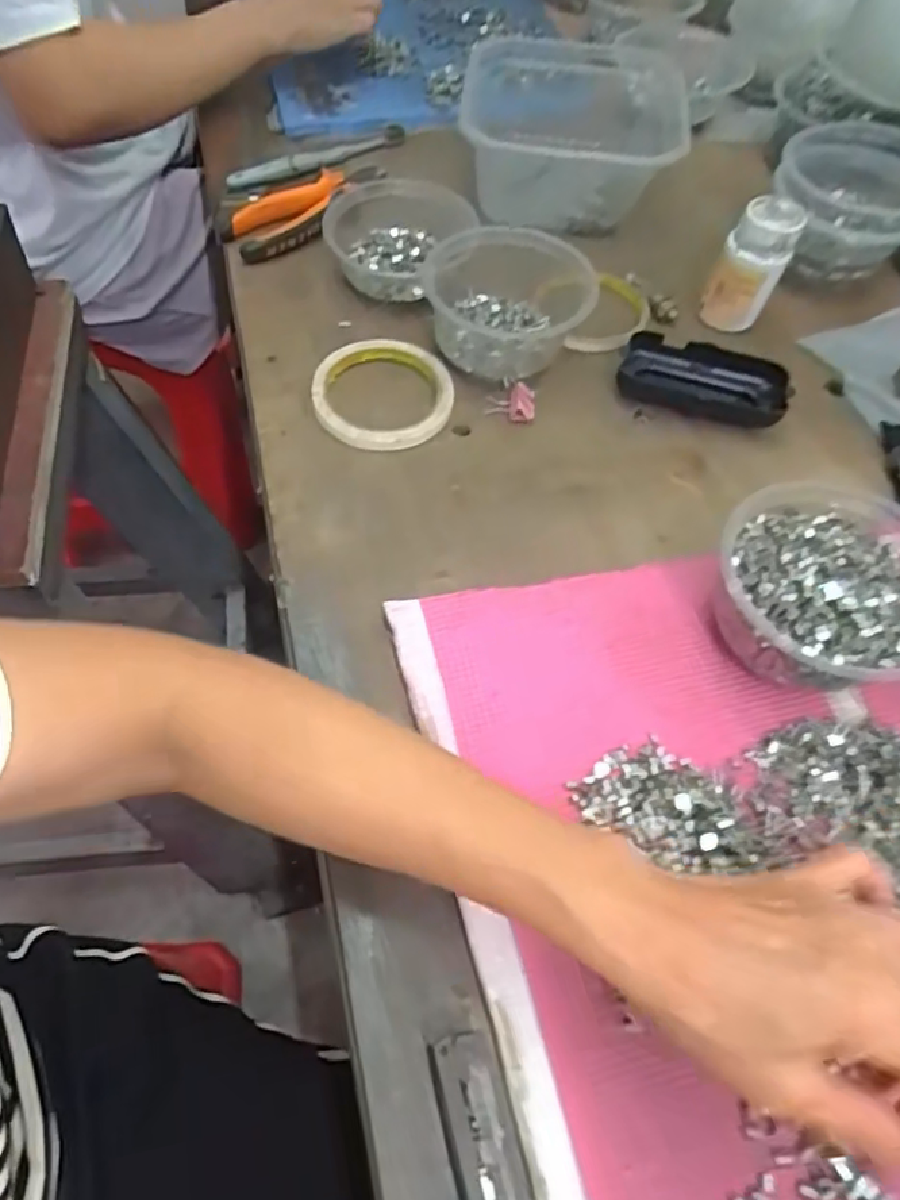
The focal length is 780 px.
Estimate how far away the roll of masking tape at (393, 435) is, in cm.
54.2
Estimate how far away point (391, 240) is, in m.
0.577
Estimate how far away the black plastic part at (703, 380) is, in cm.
54.0
